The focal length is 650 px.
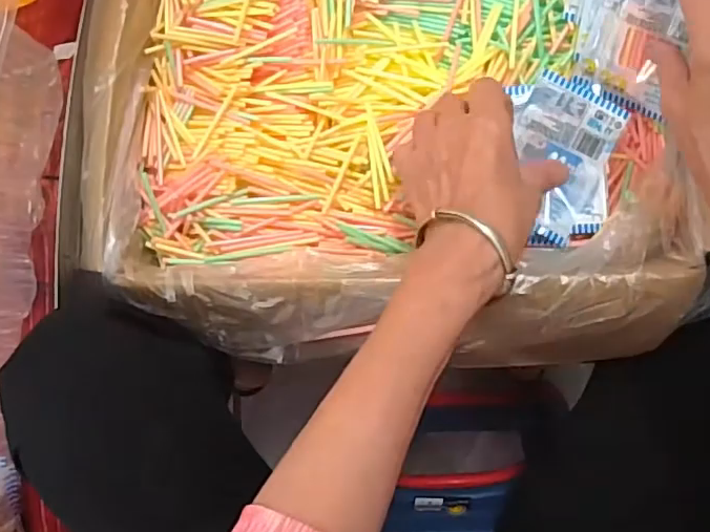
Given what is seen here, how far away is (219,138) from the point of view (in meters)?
0.451

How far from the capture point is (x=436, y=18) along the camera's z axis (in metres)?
0.450

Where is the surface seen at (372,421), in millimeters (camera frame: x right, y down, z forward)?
(7, 74, 304)

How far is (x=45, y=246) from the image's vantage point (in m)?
0.435

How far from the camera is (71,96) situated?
42.3cm

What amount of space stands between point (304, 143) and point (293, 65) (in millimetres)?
63

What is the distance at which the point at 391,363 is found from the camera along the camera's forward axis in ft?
1.024

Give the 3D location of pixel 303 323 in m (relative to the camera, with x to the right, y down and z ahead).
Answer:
(-0.032, 0.035, 0.403)

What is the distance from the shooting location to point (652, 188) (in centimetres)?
41.2

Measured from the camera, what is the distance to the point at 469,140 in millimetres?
361

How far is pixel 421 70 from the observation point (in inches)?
18.08

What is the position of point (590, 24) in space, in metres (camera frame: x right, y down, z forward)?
(0.158, -0.174, 0.415)

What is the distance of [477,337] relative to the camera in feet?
1.423
